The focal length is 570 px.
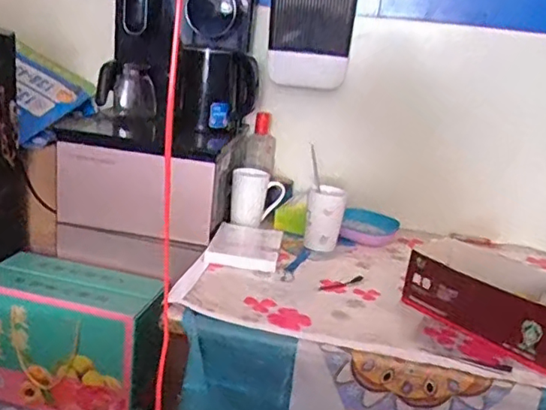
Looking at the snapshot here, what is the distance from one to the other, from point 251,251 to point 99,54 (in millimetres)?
552

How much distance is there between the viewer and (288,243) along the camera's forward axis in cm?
111.6

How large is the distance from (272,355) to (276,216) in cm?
44.8

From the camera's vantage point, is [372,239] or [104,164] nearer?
[104,164]

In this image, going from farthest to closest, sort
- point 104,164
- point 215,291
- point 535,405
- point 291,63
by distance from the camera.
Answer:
point 291,63, point 104,164, point 215,291, point 535,405

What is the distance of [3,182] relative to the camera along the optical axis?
1.02m

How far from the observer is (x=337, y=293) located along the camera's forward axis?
95.0 cm

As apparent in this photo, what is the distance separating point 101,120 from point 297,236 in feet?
1.65

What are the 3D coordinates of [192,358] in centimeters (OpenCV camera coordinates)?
(-11.4, 21.9, 80.4)

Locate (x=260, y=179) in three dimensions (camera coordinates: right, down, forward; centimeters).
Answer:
(-2.5, -5.1, 115.9)

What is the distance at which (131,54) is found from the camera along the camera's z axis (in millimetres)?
1126

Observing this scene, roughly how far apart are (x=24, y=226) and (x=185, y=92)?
16.19 inches

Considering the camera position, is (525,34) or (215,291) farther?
(525,34)

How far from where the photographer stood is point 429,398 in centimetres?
76.8

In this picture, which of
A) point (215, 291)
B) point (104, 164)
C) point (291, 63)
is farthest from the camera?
point (291, 63)

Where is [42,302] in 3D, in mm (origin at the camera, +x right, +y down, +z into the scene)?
(-395, 167, 958)

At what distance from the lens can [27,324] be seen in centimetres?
97.3

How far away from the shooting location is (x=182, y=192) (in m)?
1.02

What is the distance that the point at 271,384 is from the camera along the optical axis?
0.80 meters

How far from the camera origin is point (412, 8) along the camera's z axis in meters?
1.10

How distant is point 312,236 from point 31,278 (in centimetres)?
52.5

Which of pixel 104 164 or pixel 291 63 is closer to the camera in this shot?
pixel 104 164

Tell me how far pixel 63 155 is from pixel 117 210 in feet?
0.46
